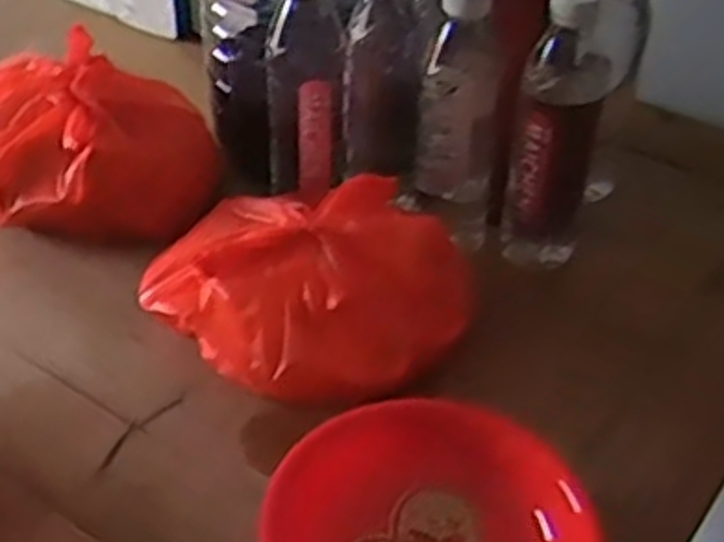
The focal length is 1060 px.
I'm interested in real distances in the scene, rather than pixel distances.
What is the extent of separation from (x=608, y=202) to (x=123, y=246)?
403 mm

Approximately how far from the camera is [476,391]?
0.756m

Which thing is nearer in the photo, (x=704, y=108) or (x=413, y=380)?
(x=413, y=380)

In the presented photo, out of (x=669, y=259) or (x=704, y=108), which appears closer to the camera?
(x=669, y=259)

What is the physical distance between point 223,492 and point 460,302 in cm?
21.7

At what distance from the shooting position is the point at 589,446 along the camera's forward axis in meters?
0.748

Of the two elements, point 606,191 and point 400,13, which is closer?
point 400,13

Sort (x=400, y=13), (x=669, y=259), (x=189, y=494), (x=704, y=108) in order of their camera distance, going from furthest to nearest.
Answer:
(x=704, y=108) > (x=669, y=259) > (x=400, y=13) > (x=189, y=494)

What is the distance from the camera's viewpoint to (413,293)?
2.399 feet

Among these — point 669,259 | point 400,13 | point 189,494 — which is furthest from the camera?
point 669,259

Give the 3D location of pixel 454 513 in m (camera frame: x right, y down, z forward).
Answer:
(0.057, 0.150, 0.657)

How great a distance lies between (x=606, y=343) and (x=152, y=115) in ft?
1.283

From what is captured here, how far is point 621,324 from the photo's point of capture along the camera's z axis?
805 millimetres

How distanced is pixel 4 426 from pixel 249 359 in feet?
0.558

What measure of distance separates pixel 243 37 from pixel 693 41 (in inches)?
14.64

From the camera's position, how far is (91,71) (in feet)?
2.729

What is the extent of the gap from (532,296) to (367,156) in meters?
0.202

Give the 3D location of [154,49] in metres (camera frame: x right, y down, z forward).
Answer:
(-0.219, -0.235, 1.116)

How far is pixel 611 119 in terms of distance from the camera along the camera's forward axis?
0.993 meters

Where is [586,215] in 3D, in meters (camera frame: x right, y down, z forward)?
(0.180, -0.045, 0.863)

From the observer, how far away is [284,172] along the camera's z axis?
0.887m

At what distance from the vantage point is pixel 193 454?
69.9 centimetres

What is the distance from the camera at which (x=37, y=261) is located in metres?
0.831
